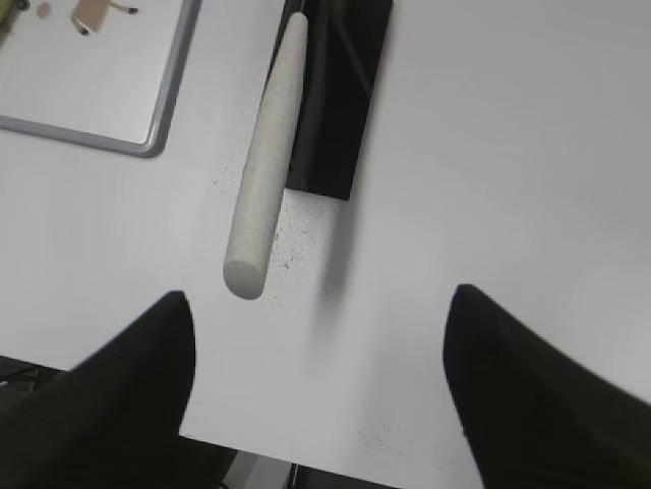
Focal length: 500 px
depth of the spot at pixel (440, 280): 35.7 centimetres.
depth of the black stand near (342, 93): 36.3 centimetres.
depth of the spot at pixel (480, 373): 10.1 centimetres.
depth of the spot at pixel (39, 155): 37.1 centimetres.
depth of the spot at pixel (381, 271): 35.9 centimetres.
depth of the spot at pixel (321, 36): 25.4 centimetres.
